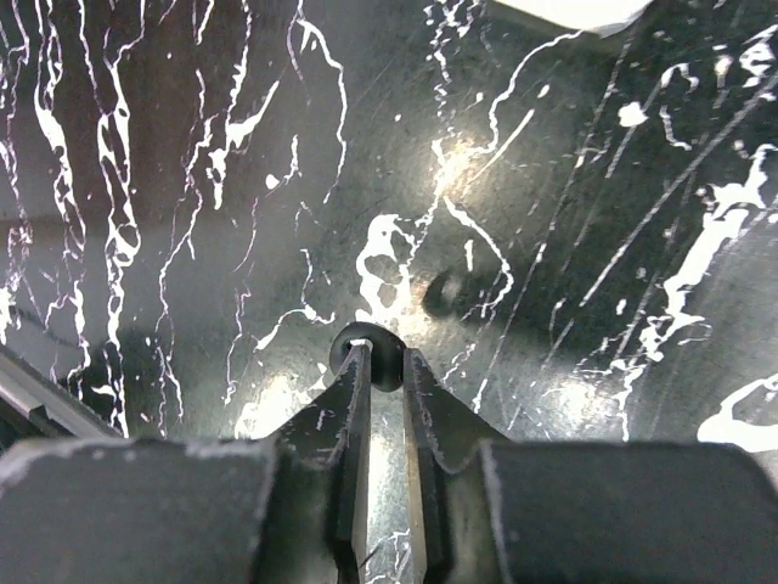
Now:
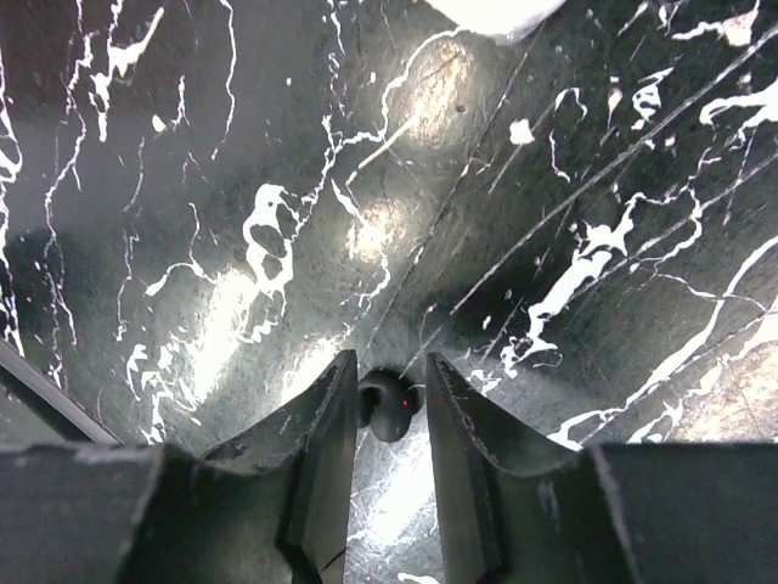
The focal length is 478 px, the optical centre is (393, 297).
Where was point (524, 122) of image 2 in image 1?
[634, 104]
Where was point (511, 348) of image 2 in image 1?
[651, 329]
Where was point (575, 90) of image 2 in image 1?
[680, 66]
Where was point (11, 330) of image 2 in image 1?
[117, 413]
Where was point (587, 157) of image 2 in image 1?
[704, 123]
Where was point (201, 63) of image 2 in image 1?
[313, 120]
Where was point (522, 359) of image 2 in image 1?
[665, 339]
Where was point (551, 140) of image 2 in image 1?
[663, 115]
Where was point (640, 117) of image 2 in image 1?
[751, 75]
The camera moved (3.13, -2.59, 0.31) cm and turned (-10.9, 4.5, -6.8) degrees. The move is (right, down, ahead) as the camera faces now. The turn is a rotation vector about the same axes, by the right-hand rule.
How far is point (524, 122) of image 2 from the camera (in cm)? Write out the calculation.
In image 1: (634, 104)
Lens distortion: small
With the camera's turn undone = (634, 104) rotated by (10.9, -4.5, 6.8) degrees = (636, 30)
Parallax in x = 636 - 524 = 112 px
Pixels from centre = 636 - 393 = 243 px
Depth = (focal length * move right - pixels from centre * move ahead) / parallax = (478 * 3.13 - 243 * 0.31) / 112 = (1496.14 - 75.33) / 112 = 1420.81 / 112 = 12.7 cm
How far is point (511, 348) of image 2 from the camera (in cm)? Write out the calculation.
In image 1: (651, 329)
Lens distortion: small
With the camera's turn undone = (651, 329) rotated by (10.9, -4.5, 6.8) degrees = (604, 266)
Parallax in x = 604 - 511 = 93 px
Pixels from centre = 604 - 393 = 211 px
Depth = (focal length * move right - pixels from centre * move ahead) / parallax = (478 * 3.13 - 211 * 0.31) / 93 = (1496.14 - 65.41) / 93 = 1430.73 / 93 = 15.4 cm
